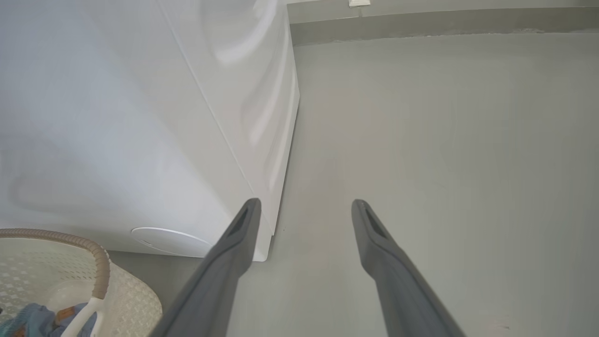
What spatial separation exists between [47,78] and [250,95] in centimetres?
17.1

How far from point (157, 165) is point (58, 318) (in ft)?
1.124

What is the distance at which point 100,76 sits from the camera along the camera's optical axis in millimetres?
108

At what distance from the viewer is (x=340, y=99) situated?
58.0 cm

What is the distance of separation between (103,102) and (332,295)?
0.295m

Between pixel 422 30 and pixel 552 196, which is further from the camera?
pixel 422 30

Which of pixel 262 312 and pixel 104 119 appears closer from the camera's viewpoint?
pixel 104 119

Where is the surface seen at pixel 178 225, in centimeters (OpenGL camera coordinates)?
(-12.9, -4.0, -24.4)

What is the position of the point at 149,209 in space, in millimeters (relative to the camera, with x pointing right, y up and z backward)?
(-145, -20, -219)

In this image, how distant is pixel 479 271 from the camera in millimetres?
283

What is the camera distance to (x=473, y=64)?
1.941ft

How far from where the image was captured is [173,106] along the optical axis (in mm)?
138

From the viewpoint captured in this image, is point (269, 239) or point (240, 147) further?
point (269, 239)

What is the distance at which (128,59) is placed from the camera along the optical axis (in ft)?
0.351

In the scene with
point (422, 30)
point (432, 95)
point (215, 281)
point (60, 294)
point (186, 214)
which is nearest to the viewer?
point (215, 281)

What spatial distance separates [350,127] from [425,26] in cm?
50.0

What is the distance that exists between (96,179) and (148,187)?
0.044 meters

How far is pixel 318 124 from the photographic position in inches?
21.02

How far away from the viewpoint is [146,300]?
0.280 meters

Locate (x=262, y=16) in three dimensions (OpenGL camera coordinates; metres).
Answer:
(-0.048, 0.223, -0.294)

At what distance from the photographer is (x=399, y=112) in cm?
51.7

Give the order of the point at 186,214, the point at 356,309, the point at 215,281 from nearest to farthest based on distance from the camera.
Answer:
the point at 215,281
the point at 186,214
the point at 356,309

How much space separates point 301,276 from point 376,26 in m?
0.795
